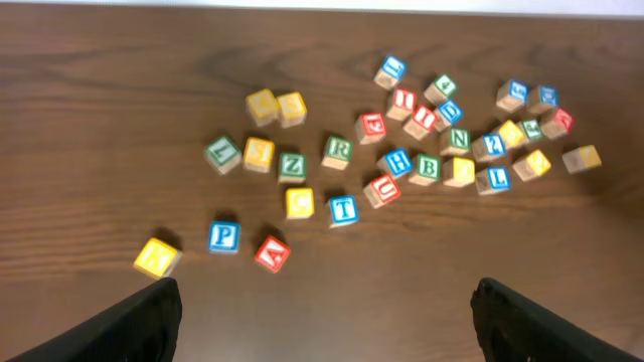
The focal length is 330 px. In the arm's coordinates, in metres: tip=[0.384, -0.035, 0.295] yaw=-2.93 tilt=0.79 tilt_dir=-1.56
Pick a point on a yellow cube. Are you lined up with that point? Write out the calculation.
Yellow cube: pixel (300, 209)
Spot straight below the gripper: (270, 288)
Gap right in the image ≈ 0.027 m
Gap up in the image ≈ 0.087 m
Image right, in the arm's axes = (cos(yaw), sin(yaw)) = (cos(-2.93), sin(-2.93)) = (-0.978, -0.210)
Image up, in the arm's axes = (-sin(yaw), cos(yaw)) = (0.210, -0.978)
Move = gap right · image right + gap up · image up = 0.027 · (-0.978, -0.210) + 0.087 · (0.210, -0.978) = (-0.008, -0.091) m
New position = tip + move = (0.384, -0.035) + (-0.008, -0.091) = (0.376, -0.126) m
Length of the move = √((-0.008)² + (-0.091)²) = 0.091 m
Lined up (within 0.02 m)? 0.091 ≥ 0.02, so no
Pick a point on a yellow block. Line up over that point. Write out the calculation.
Yellow block: pixel (292, 102)
Spot straight below the gripper: (270, 288)
Gap right in the image ≈ 0.012 m
Gap up in the image ≈ 0.226 m
Image right, in the arm's axes = (cos(yaw), sin(yaw)) = (cos(-2.93), sin(-2.93)) = (-0.978, -0.210)
Image up, in the arm's axes = (-sin(yaw), cos(yaw)) = (0.210, -0.978)
Move = gap right · image right + gap up · image up = 0.012 · (-0.978, -0.210) + 0.226 · (0.210, -0.978) = (0.036, -0.224) m
New position = tip + move = (0.384, -0.035) + (0.036, -0.224) = (0.420, -0.259) m
Length of the move = √(0.036² + (-0.224)²) = 0.227 m
Already lined up (within 0.02 m)? 0.227 ≥ 0.02, so no
